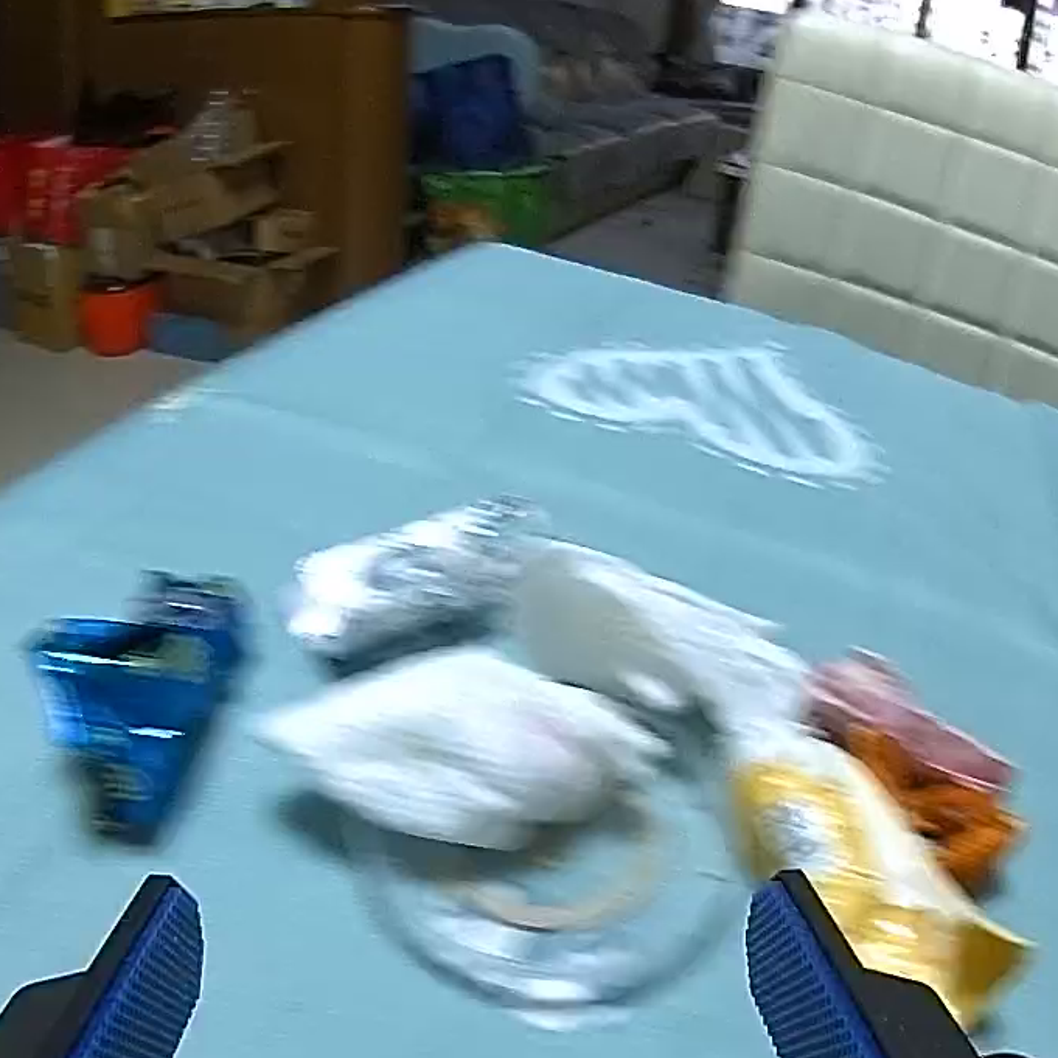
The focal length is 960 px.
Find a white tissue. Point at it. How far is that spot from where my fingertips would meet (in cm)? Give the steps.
Where the fingertips would meet: pixel (482, 925), depth: about 12.9 cm
White tissue: pixel (463, 746), depth: about 20.8 cm
Forward = object depth - fingertip depth = 20.8 - 12.9 = 7.9 cm
Right of the fingertips: about -0.3 cm
Down from the fingertips: about -1.8 cm
Distance = sqrt(forward^2 + right^2 + down^2) = sqrt(7.9^2 + (-0.3)^2 + (-1.8)^2) = 8.1 cm
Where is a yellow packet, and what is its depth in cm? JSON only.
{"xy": [808, 810], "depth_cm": 20.7}
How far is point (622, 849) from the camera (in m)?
0.225
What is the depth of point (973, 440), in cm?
42.7
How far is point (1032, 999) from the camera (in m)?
0.194
